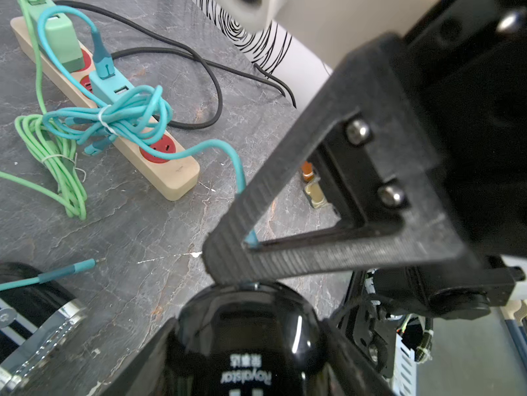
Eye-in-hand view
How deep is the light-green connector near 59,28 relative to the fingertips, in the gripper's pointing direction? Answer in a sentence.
The remaining forward travel before the fingers are even with the light-green connector near 59,28 is 0.184 metres.

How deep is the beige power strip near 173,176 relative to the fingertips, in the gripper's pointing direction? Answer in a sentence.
The remaining forward travel before the fingers are even with the beige power strip near 173,176 is 0.162 metres.

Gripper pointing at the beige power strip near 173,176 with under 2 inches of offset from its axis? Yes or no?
No

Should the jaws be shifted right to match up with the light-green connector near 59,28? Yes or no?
No

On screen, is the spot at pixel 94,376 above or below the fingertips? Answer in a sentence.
The spot at pixel 94,376 appears below the fingertips in the photo.

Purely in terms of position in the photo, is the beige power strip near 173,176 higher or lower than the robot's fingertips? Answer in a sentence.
The beige power strip near 173,176 is higher in the photo.

